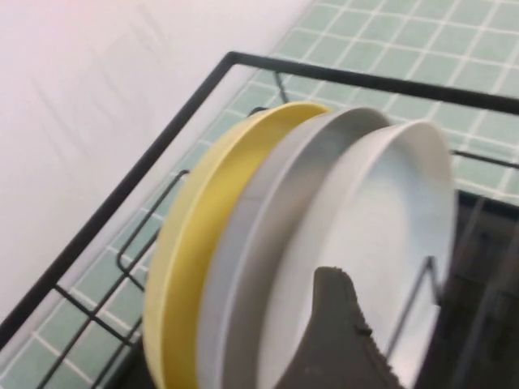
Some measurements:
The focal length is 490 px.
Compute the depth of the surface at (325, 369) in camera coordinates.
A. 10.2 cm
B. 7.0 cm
B.
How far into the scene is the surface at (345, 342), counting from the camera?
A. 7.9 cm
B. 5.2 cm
A.
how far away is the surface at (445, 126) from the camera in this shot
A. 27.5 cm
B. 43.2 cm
B.
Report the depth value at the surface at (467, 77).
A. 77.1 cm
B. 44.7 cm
B.
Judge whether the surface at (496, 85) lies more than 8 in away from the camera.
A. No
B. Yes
B.
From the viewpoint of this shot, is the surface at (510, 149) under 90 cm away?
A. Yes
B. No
A.
